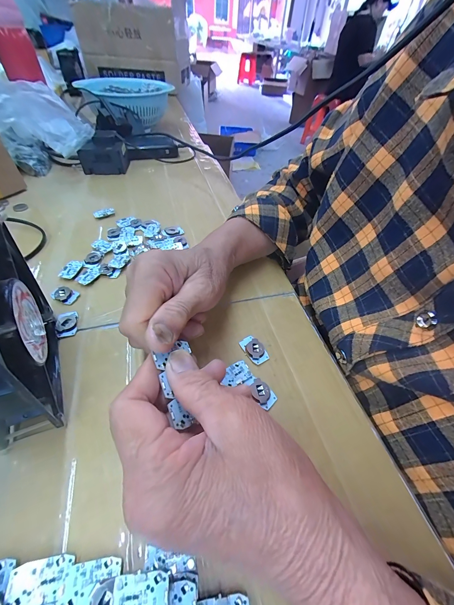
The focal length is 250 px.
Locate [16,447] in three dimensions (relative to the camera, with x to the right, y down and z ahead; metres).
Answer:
(-0.151, 0.104, 0.180)

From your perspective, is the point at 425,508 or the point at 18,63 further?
the point at 18,63

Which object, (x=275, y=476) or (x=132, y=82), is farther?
(x=132, y=82)

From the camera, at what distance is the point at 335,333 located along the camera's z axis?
236 mm

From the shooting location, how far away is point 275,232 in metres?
0.290

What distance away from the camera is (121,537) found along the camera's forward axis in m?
0.152

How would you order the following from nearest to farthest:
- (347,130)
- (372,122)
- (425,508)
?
(425,508) → (372,122) → (347,130)

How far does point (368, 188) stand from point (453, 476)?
0.743ft

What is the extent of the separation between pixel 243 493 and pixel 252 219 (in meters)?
0.251

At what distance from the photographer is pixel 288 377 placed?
22.7 cm

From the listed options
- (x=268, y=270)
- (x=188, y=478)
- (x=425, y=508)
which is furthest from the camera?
(x=268, y=270)

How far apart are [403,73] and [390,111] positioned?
0.022m

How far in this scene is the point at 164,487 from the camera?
0.318 ft

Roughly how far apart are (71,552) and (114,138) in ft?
1.867

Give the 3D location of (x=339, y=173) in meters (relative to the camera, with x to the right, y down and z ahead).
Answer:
(0.109, -0.125, 0.244)

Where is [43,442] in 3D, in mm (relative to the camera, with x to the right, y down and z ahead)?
(-135, 103, 185)

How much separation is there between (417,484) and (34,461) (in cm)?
27.8

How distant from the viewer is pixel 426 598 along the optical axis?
0.334ft

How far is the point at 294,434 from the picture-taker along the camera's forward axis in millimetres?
198

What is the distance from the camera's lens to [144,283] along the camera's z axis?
16.9cm

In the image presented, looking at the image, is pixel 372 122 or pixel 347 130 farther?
pixel 347 130

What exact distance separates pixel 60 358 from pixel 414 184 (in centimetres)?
32.5

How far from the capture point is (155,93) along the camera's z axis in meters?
0.590
